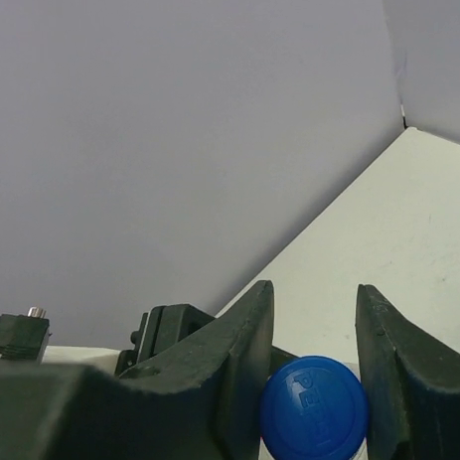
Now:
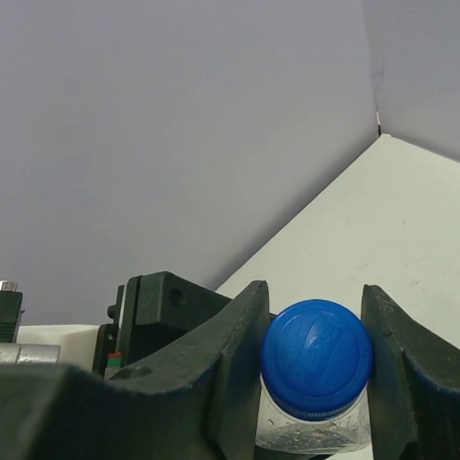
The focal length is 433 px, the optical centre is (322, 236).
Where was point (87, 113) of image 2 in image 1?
[108, 122]
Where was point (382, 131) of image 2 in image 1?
[407, 124]
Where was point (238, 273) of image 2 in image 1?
[260, 276]
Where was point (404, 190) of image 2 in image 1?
[430, 184]
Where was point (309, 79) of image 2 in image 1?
[328, 76]
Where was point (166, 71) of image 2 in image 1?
[183, 76]
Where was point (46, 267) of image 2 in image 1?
[76, 272]
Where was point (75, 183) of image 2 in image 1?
[99, 190]
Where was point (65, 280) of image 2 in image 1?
[94, 284]
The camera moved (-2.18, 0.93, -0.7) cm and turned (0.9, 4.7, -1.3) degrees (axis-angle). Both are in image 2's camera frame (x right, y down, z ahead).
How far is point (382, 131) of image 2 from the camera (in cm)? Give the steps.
Match in image 1: (407, 124)
Lens distortion: small
Corrected for the turn = (407, 124) rotated by (-0.9, -4.7, 1.3) degrees = (373, 134)
Disparity in x = 373 - 382 = -9 px, too small to triangulate
Depth by eye ≈ 98.4 cm
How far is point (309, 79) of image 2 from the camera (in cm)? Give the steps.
Match in image 1: (328, 76)
Lens distortion: small
Corrected for the turn = (328, 76) rotated by (-0.9, -4.7, 1.3) degrees = (296, 83)
Disparity in x = 296 - 309 = -13 px
Pixels from centre = 296 - 322 = -26 px
Depth = (focal length · move right - pixels from centre · move ahead) / disparity = (433 · (-2.18) - (-26) · (-0.7)) / (-13) = (-943.94 - 18.2) / (-13) = -962.14 / (-13) = 74.0 cm
